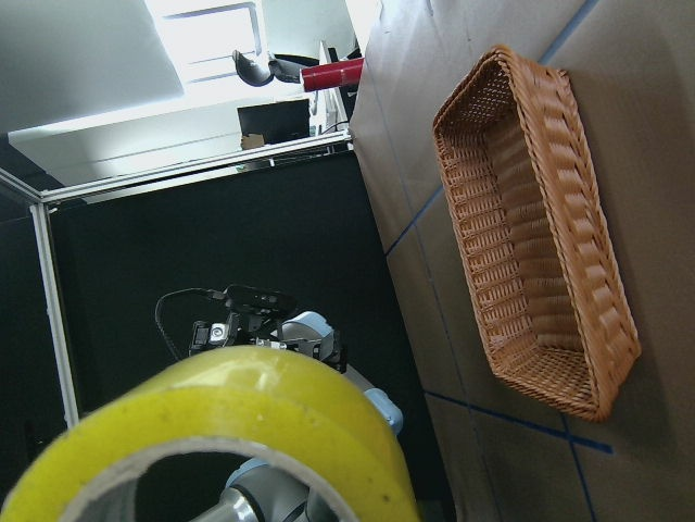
The distance from the camera to point (x=260, y=276) is 1.45 meters.
The distance from the camera to point (x=471, y=393) is 0.97 meters.
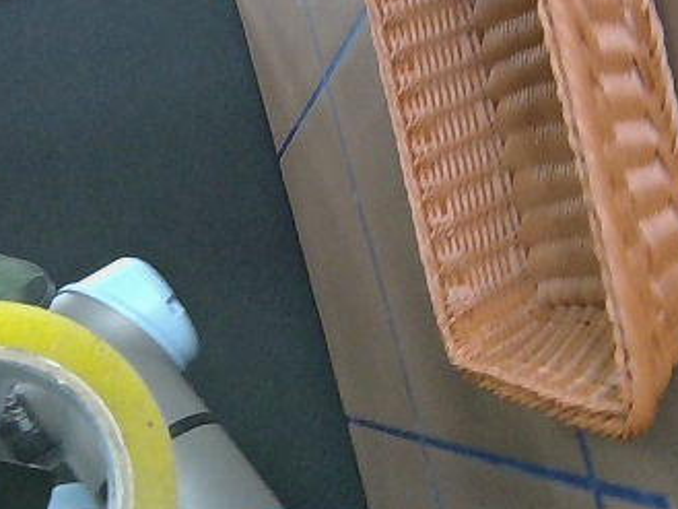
The distance from the camera to point (x=182, y=42) is 1.44 meters.
The distance from the camera to point (x=444, y=151) is 0.62 meters.
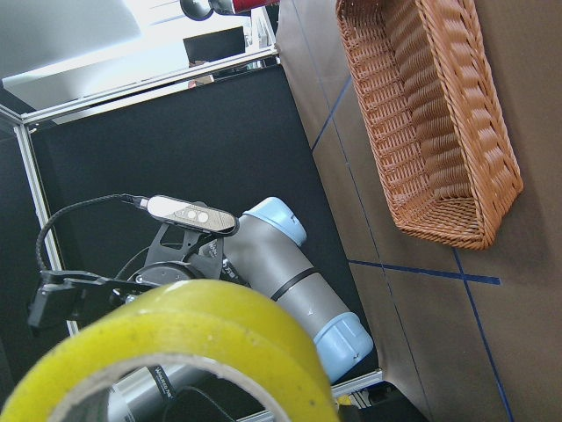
The distance from the camera to point (x=408, y=351) is 1.00 meters.
The distance from the camera to point (x=468, y=335) is 0.64 meters.
